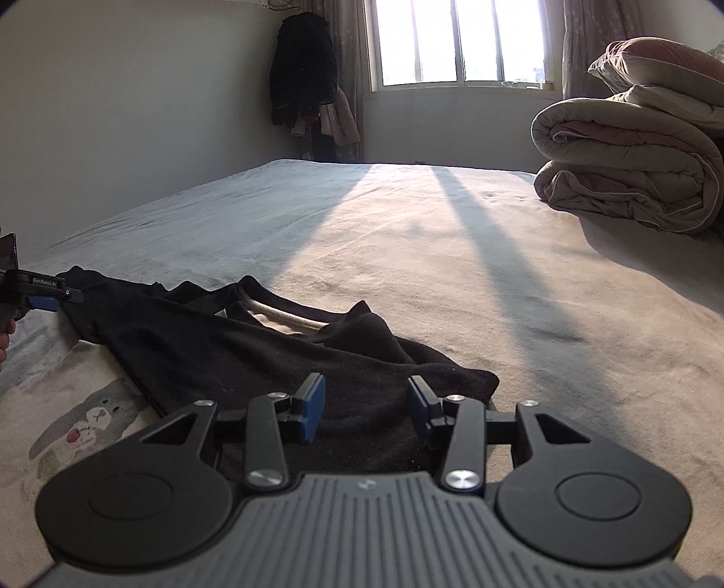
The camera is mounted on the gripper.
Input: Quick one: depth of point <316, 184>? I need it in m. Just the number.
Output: 1.0
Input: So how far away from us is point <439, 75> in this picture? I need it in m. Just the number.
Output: 2.0
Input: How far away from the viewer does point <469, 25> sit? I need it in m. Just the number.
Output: 1.7
